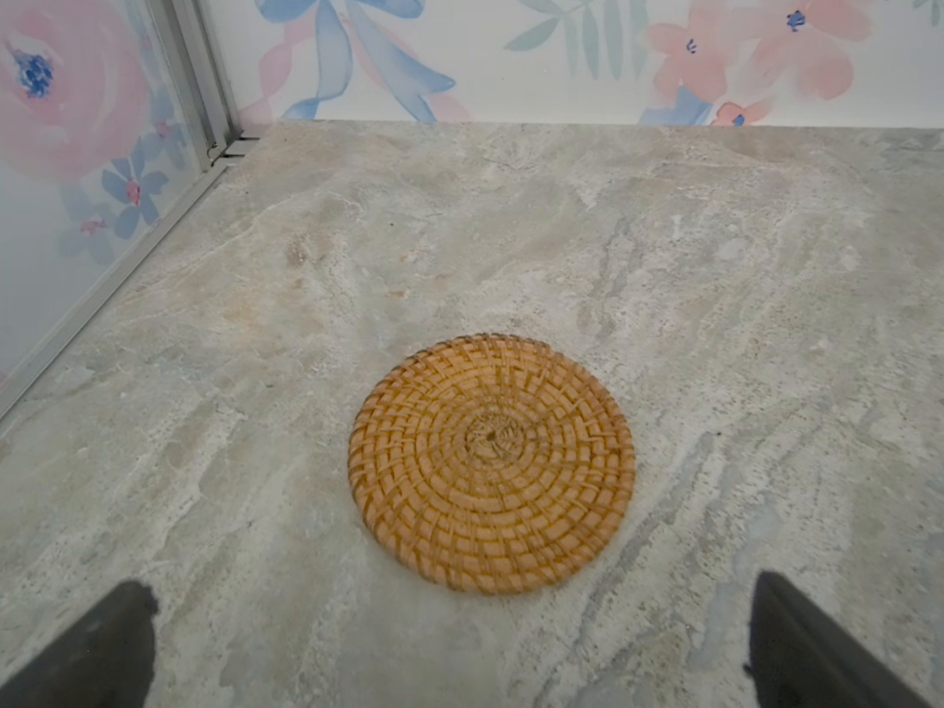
Operator: Report the distance the rattan coaster @ (491, 442) lies ahead of the fingertips along the gripper's heading.
Robot: 4.2 inches.
Operator: Does the direction the gripper faces take it within 1 inch of the rattan coaster @ (491, 442)?
Robot: No.
